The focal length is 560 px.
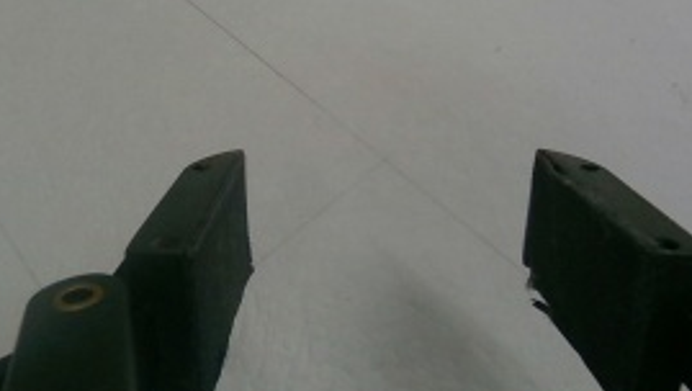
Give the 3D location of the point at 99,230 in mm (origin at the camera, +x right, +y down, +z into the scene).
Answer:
(-68, 9, 153)

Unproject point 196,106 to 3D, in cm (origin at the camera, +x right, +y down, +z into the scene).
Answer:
(-4.7, -2.8, 17.6)

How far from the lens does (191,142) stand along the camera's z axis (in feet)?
0.55

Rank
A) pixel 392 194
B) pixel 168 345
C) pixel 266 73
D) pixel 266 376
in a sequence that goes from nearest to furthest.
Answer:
pixel 168 345 → pixel 266 376 → pixel 392 194 → pixel 266 73

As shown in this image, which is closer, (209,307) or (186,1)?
(209,307)

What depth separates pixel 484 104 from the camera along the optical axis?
17.5 centimetres

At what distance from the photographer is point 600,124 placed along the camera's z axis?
0.558 ft

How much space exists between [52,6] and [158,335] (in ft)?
0.59

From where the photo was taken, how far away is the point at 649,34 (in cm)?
19.1

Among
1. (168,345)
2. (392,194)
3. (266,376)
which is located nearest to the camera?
(168,345)

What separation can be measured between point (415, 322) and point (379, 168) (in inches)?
1.82

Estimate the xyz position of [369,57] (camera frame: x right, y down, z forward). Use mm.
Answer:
(8, -46, 186)

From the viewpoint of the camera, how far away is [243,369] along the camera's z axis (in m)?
0.13

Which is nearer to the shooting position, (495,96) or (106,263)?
(106,263)

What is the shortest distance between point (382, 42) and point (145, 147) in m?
0.09

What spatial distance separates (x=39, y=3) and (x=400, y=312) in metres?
0.17

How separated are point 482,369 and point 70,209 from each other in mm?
118

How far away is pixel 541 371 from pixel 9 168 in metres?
0.16

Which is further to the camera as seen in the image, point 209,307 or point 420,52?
point 420,52

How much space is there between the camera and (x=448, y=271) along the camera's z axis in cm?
14.6

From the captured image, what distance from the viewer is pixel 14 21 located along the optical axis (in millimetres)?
198

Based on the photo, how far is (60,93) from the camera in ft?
0.59

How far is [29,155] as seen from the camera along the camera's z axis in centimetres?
16.6
